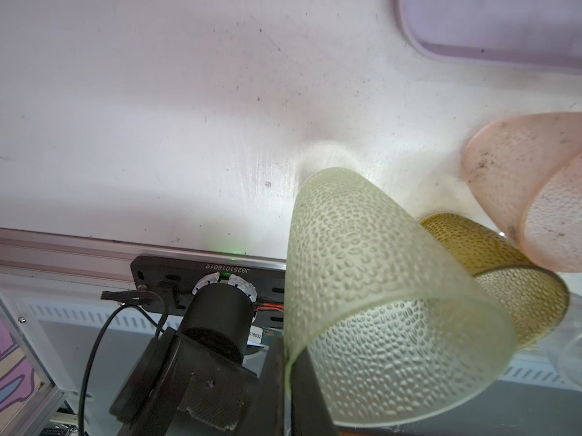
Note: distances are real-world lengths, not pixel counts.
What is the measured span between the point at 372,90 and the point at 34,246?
14.16 inches

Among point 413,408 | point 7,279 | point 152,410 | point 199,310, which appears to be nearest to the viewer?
point 413,408

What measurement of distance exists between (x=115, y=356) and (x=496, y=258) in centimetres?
43.4

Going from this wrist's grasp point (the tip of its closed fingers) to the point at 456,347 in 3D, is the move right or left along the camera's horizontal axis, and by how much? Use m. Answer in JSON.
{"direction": "right", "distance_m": 0.071}

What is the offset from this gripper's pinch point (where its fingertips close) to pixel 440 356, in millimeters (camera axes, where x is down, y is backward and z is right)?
(6, -13, 67)

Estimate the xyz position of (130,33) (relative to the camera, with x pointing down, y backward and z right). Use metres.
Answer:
(-0.117, -0.161, -0.109)

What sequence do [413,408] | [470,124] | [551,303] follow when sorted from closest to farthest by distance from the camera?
[413,408] → [551,303] → [470,124]

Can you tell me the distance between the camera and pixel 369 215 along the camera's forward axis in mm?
103

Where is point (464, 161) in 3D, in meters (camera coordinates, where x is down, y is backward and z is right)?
(-0.039, -0.181, 0.126)

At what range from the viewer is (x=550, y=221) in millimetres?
160

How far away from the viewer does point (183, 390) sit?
0.140 meters

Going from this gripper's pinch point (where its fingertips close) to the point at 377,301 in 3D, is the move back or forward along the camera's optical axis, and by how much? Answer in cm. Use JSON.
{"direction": "back", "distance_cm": 2.6}

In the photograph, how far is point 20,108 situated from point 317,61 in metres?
0.236

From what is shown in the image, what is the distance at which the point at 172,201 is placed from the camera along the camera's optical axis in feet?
0.718

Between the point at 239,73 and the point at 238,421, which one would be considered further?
the point at 239,73

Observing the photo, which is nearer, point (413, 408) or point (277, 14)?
point (413, 408)

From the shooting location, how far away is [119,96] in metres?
0.180

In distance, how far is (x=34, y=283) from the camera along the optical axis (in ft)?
0.910

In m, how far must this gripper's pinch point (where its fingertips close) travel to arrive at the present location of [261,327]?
0.193

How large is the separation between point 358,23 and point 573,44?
0.418ft

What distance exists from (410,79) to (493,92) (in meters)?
0.056

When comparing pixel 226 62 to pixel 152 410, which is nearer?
pixel 152 410

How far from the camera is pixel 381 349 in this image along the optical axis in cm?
11.9

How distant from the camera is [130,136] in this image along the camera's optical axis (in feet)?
0.635

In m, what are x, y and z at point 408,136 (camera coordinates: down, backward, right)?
(-0.056, -0.181, 0.086)

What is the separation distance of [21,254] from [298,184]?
31.2cm

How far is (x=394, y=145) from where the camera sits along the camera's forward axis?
0.184m
